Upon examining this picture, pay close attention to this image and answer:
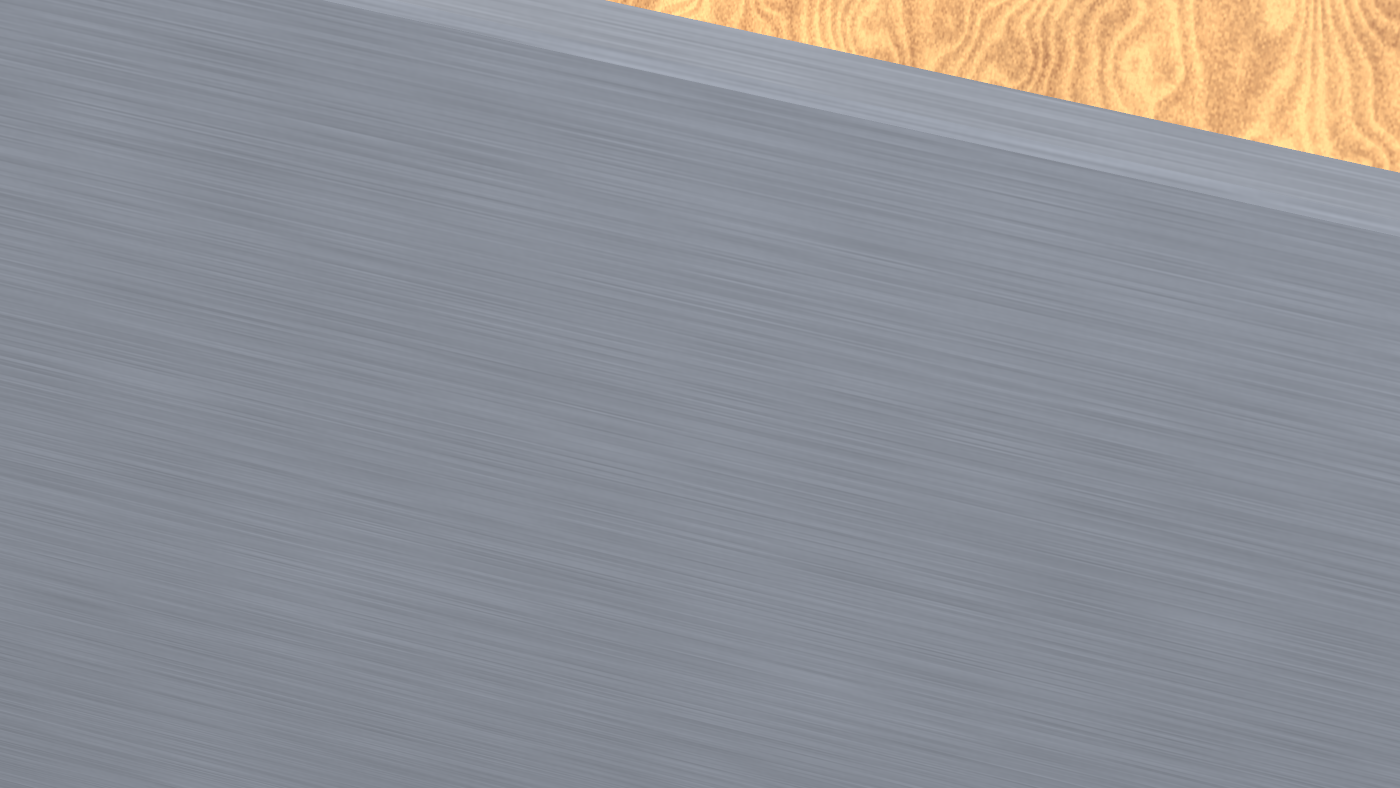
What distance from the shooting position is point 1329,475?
30.6cm

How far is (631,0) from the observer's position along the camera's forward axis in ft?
3.02

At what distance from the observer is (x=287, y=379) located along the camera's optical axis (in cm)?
33.7

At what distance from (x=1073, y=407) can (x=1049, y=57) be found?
1.578 ft

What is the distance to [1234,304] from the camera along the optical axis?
0.29m

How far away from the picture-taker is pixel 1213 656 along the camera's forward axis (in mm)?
332

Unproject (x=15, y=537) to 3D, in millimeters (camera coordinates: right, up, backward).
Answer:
(-83, -17, -375)

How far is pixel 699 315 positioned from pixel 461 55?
3.8 centimetres

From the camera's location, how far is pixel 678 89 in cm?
28.8

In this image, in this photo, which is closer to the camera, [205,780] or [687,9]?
[205,780]

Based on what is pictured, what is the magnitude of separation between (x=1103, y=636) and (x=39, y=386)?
0.402 feet

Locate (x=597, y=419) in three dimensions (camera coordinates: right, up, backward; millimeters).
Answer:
(-11, -3, -329)

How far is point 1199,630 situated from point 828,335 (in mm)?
55

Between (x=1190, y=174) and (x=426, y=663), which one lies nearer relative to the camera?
(x=1190, y=174)

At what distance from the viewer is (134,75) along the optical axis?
1.005 ft

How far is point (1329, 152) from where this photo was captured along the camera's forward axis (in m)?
0.70

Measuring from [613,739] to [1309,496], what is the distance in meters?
0.10

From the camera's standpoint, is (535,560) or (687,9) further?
(687,9)

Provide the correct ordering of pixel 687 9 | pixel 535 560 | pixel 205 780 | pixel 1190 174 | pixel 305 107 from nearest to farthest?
pixel 1190 174
pixel 305 107
pixel 535 560
pixel 205 780
pixel 687 9

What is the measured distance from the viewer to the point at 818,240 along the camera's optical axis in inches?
11.77

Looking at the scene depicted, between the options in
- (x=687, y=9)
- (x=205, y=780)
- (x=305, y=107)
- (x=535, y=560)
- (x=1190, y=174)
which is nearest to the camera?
(x=1190, y=174)

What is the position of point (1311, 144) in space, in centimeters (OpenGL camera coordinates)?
(14.0, 5.7, -71.0)
